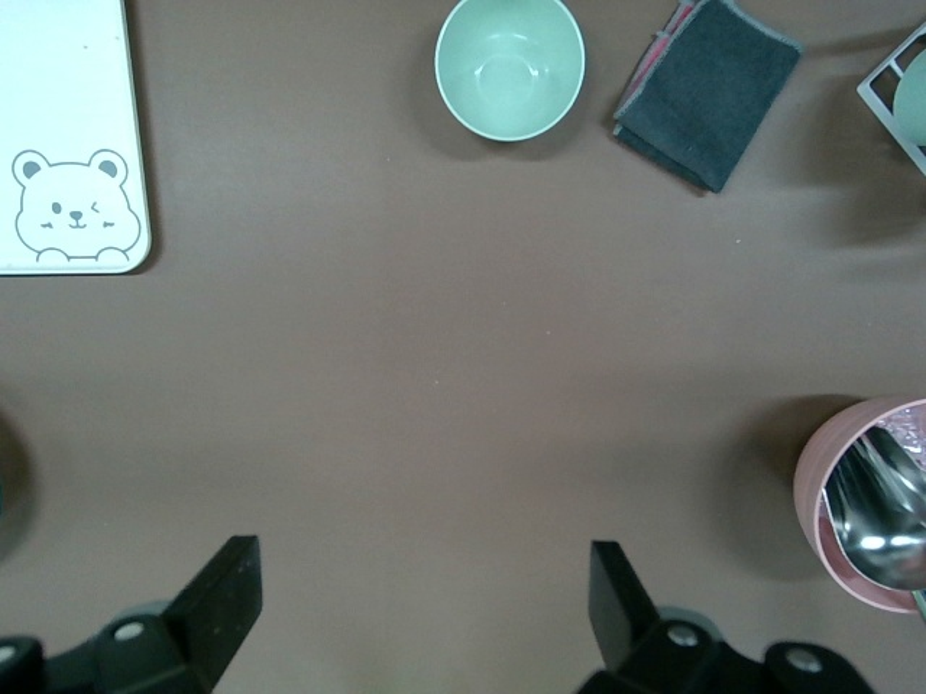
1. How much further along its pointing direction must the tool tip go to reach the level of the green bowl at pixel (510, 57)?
around 13.6 in
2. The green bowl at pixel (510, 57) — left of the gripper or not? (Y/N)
N
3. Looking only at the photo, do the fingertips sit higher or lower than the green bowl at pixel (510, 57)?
lower
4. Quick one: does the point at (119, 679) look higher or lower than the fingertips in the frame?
lower
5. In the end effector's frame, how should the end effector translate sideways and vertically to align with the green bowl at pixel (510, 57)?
2.0 in right, then 10.7 in up
